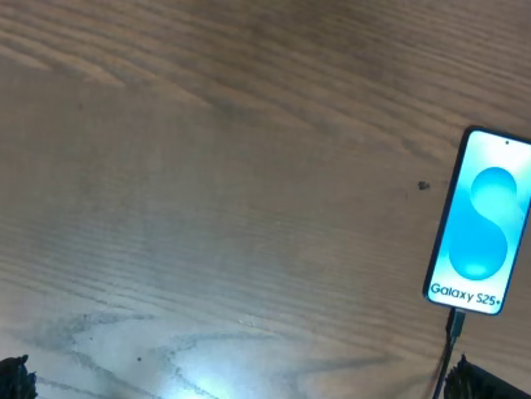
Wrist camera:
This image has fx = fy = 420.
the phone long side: 16.1 cm.
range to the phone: 37.3 cm.
